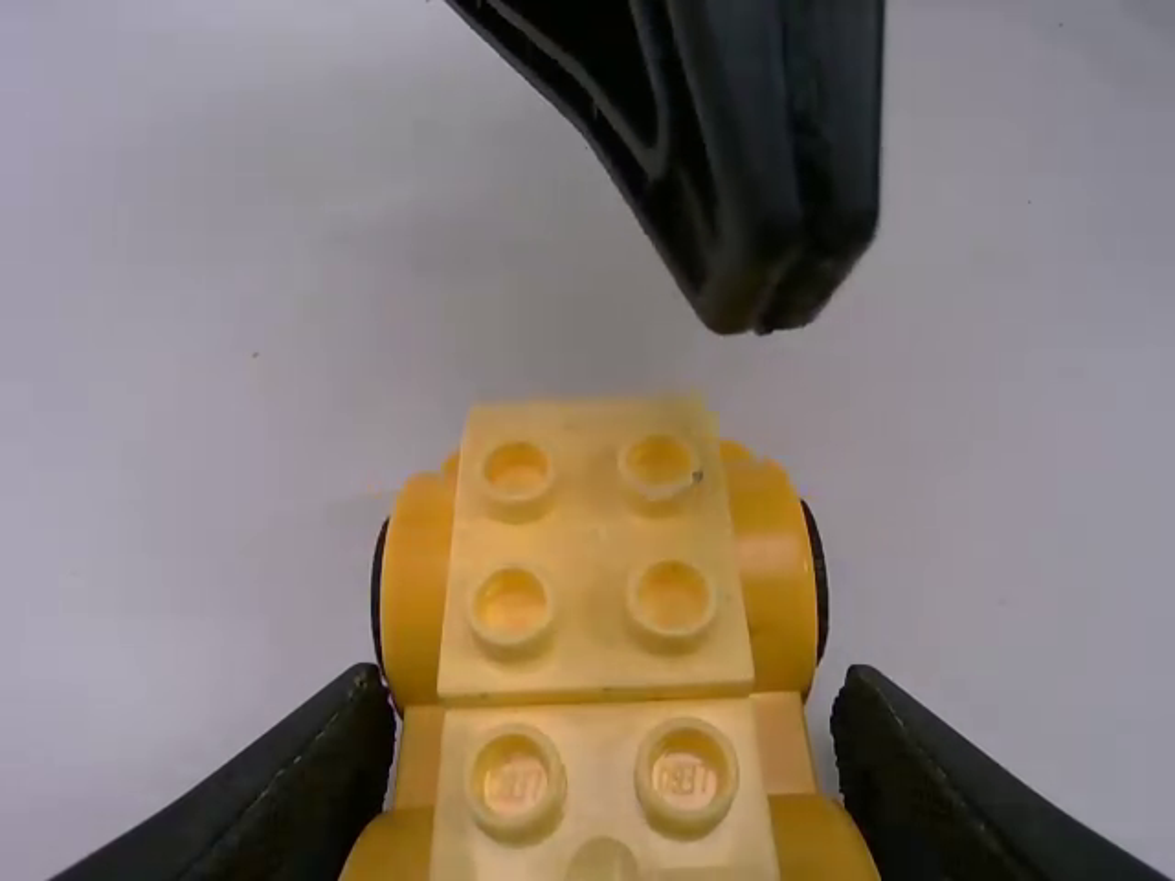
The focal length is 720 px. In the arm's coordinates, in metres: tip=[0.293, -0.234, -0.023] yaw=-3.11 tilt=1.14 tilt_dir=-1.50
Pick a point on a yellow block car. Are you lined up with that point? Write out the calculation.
Yellow block car: at (599, 551)
Where the gripper would land, going straight down: (606, 707)
Error right in the image ≈ 0.001 m
Error up in the image ≈ 0.010 m
Image right, in the arm's axes = (cos(yaw), sin(yaw)) = (cos(-3.11), sin(-3.11)) = (-1.000, -0.032)
Image up, in the arm's axes = (-sin(yaw), cos(yaw)) = (0.032, -1.000)
Move = error right · image right + error up · image up = 0.001 · (-1.000, -0.032) + 0.010 · (0.032, -1.000) = (-0.001, -0.010) m
New position = tip + move = (0.293, -0.234) + (-0.001, -0.010) = (0.292, -0.244) m
Distance to move = √((-0.001)² + (-0.010)²) = 0.010 m
Lined up (within 0.02 m)? 0.010 < 0.02, so yes
